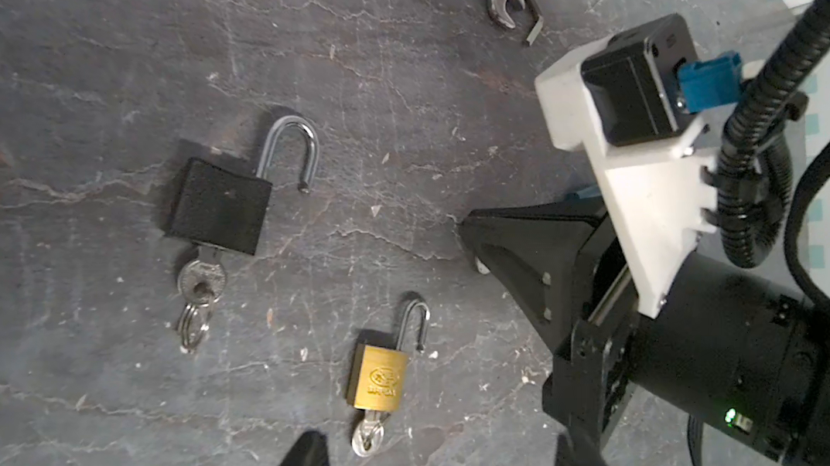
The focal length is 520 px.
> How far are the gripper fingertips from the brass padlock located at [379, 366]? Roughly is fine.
Something like 14 cm.
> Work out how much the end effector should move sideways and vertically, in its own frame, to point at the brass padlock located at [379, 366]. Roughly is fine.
The gripper should go 2 cm to the left and 9 cm down.
